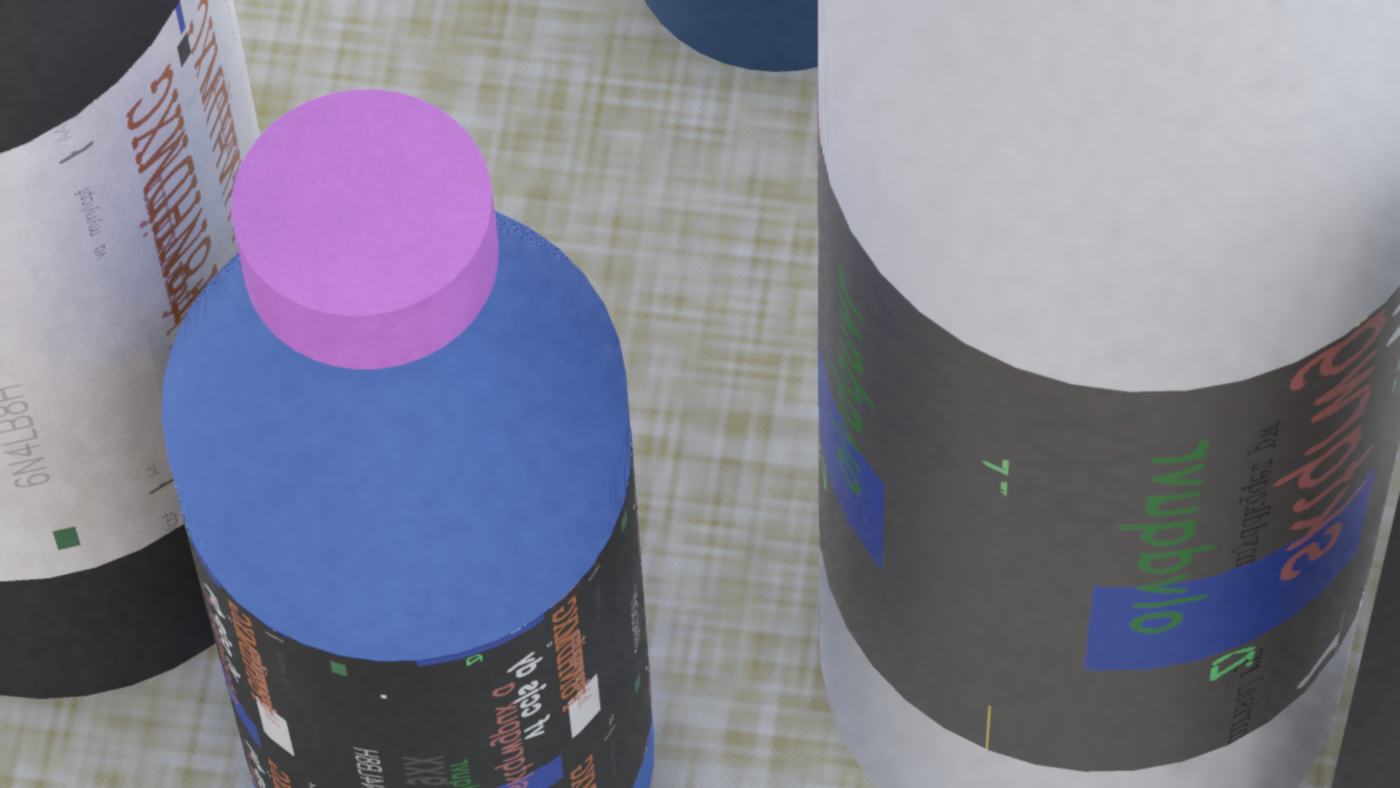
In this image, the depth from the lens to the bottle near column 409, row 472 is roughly 588 millimetres.
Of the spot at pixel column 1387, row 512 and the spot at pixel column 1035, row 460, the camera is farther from the spot at pixel column 1387, row 512.
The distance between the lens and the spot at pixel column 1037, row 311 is 555 millimetres.
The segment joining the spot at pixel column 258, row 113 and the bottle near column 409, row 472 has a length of 184 millimetres.
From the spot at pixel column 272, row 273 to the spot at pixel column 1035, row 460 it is 93 millimetres.
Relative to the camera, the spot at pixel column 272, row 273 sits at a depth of 565 millimetres.
